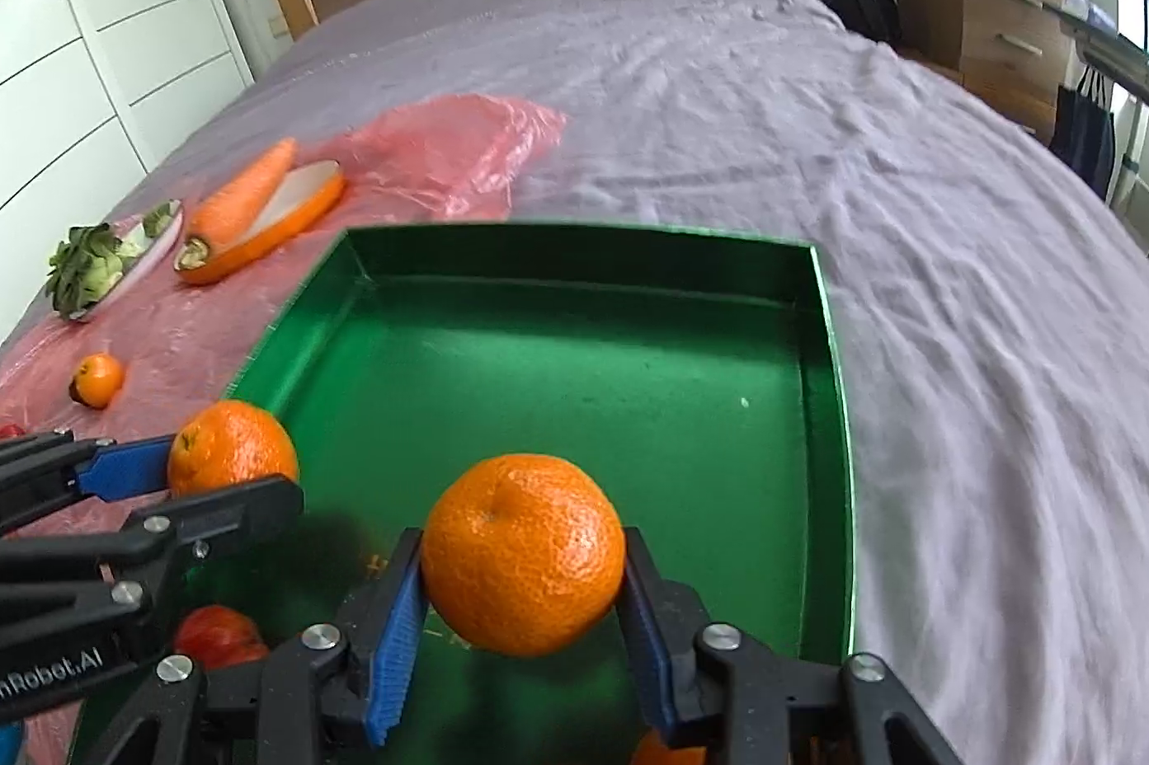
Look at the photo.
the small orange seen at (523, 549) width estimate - 41 mm
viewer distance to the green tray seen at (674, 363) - 186 mm
